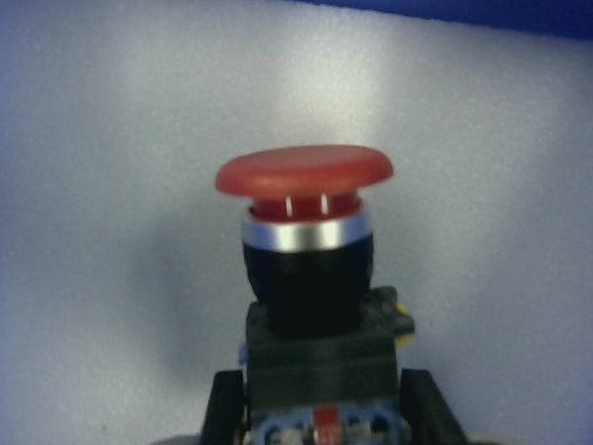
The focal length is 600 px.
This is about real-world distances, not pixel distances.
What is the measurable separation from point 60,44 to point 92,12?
0.44 inches

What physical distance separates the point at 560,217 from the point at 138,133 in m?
0.11

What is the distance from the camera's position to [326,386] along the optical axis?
133 millimetres

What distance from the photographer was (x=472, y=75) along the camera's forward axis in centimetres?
15.2

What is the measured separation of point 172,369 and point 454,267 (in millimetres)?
81

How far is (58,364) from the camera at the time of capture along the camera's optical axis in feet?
0.54

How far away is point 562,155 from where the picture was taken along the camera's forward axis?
0.517 ft

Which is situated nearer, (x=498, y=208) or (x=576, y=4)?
(x=576, y=4)

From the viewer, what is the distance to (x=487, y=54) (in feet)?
0.49

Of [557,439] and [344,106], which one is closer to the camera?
[344,106]

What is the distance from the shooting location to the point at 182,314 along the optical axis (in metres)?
0.16

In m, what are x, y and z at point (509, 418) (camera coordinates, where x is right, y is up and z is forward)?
(0.060, -0.055, 0.174)

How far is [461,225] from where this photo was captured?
160 mm

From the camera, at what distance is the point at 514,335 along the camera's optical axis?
0.17 metres

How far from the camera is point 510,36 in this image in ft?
0.49

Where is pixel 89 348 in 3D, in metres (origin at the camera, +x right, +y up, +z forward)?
(-0.056, -0.034, 0.163)

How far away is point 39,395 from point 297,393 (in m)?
0.08

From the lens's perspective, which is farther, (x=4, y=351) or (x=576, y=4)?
(x=4, y=351)

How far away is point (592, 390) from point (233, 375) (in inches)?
3.98

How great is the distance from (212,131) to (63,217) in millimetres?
45

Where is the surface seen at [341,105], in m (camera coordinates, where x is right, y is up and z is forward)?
(0.011, 0.030, 0.152)
